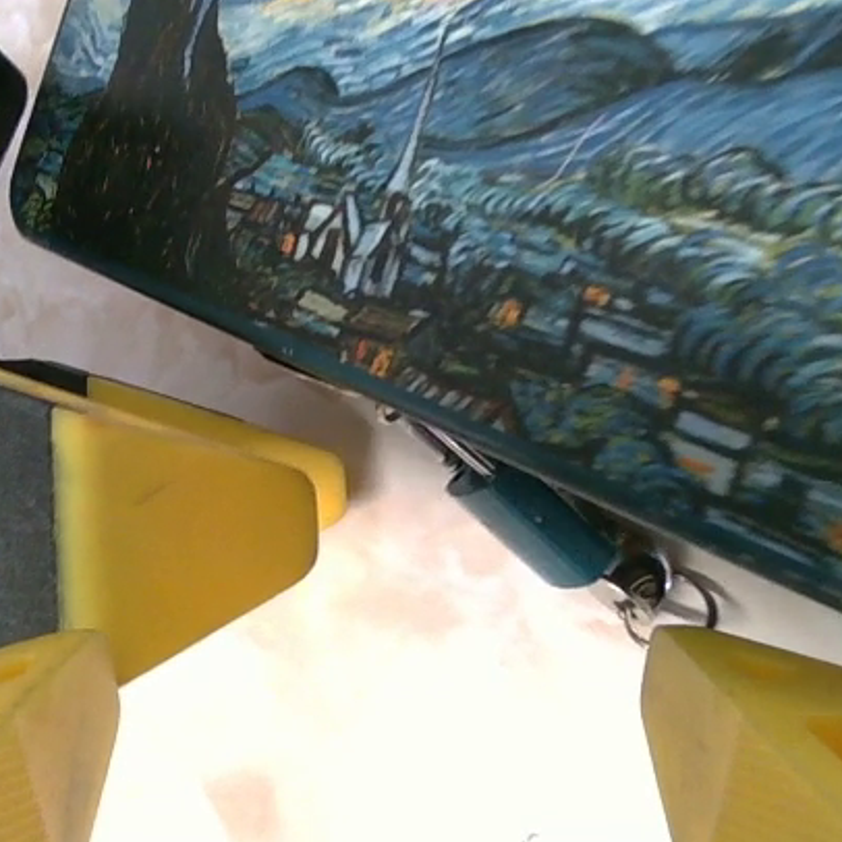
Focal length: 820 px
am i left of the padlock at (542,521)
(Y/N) Y
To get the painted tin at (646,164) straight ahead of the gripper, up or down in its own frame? up
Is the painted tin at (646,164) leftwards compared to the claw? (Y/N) N
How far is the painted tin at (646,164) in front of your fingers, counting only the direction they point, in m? 0.012 metres
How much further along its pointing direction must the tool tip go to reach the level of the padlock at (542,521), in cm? 4.2 centimetres
